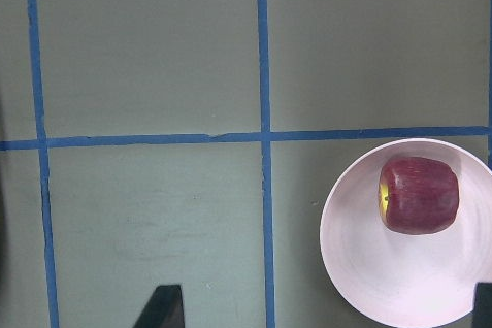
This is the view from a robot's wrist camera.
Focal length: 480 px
Is the apple narrow enough for a 17 cm grip? Yes
In image coordinates, must the bowl located at 408,281 move up or down to reach the apple? Up
